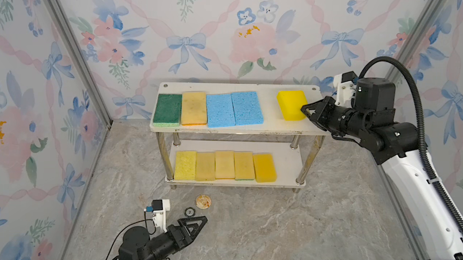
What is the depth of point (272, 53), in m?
1.019
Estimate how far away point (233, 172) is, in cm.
96.0
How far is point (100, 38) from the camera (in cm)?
96.1
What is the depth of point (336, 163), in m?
1.089
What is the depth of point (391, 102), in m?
0.515
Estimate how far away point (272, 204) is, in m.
0.974
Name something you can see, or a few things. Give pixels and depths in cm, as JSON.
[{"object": "pale yellow sponge under stack", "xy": [193, 112], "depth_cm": 74.4}, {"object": "yellow orange-backed sponge", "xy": [224, 170], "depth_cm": 96.3}, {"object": "green scouring sponge", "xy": [168, 108], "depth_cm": 74.9}, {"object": "pale yellow centre sponge", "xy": [205, 162], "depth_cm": 99.1}, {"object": "yellow green-backed sponge", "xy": [243, 160], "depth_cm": 98.9}, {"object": "yellow sponge near shelf", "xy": [265, 171], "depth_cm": 96.3}]
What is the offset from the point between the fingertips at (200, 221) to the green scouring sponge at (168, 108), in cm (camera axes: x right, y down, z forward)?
-9.0, -31.5, -0.6
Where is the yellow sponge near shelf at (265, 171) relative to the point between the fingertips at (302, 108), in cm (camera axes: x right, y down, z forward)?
-6.0, 18.9, 24.2
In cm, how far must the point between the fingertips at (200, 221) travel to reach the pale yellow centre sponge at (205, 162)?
28.3
